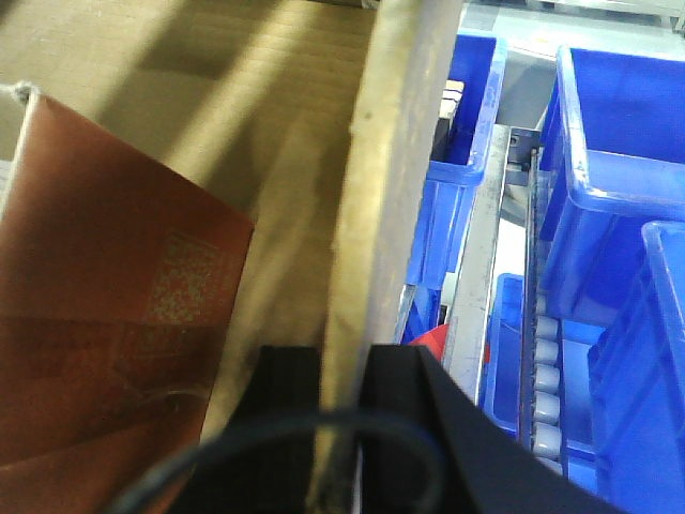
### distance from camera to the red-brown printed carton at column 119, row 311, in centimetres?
About 17.8 cm.

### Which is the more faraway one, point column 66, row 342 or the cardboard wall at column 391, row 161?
The farther one is point column 66, row 342.

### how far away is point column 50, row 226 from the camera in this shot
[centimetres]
It's about 13.9 cm away.

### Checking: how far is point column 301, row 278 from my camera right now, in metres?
About 0.262 m.

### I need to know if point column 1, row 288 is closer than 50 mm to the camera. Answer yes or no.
No

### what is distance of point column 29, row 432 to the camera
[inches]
I'd say 5.9 in.

